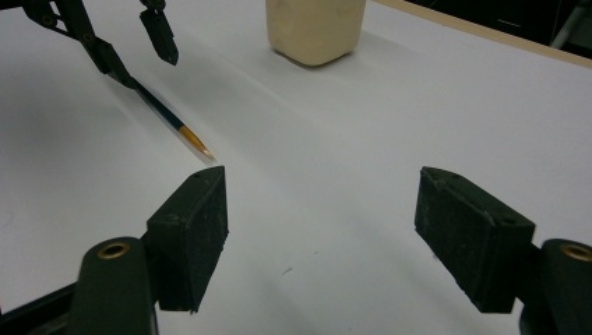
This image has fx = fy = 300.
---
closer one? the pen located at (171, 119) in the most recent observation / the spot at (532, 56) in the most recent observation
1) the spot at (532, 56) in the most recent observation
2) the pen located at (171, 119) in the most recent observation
2)
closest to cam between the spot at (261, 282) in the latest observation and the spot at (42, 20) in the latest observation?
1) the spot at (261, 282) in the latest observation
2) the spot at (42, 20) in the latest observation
1)
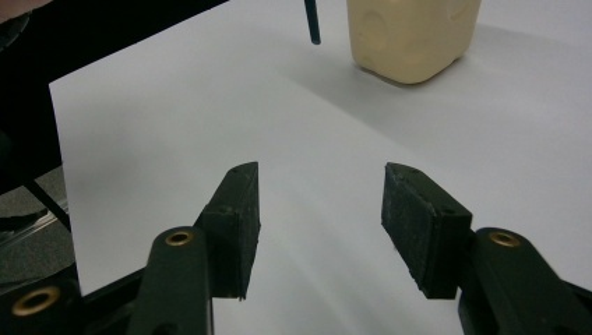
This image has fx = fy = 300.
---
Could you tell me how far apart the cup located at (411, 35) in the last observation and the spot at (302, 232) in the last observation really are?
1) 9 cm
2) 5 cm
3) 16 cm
3)
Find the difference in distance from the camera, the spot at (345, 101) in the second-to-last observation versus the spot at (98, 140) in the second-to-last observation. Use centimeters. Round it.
4 cm
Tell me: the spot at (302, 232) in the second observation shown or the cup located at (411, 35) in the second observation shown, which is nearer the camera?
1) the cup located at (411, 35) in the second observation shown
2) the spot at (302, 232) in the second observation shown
2)
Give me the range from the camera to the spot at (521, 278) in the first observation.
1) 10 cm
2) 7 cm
2)
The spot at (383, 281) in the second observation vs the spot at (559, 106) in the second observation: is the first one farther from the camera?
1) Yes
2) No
2)
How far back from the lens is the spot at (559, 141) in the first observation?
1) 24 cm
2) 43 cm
1)
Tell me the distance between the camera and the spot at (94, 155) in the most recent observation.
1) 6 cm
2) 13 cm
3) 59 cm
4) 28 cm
4)
